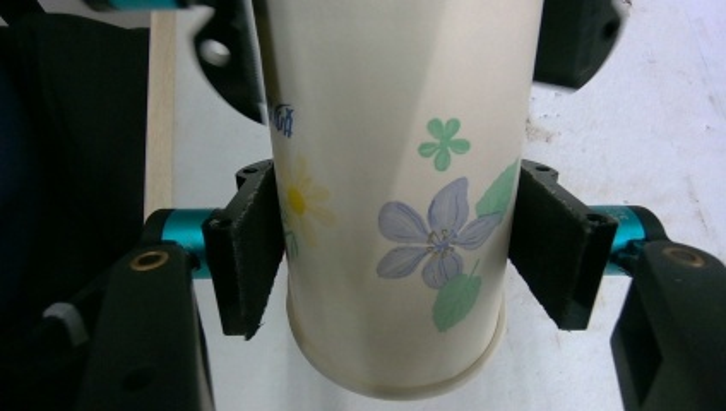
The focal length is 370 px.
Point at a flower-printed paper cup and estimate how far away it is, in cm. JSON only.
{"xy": [399, 76], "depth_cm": 5.3}
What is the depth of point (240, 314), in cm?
6.9
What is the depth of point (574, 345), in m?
0.168
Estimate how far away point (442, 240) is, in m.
0.064
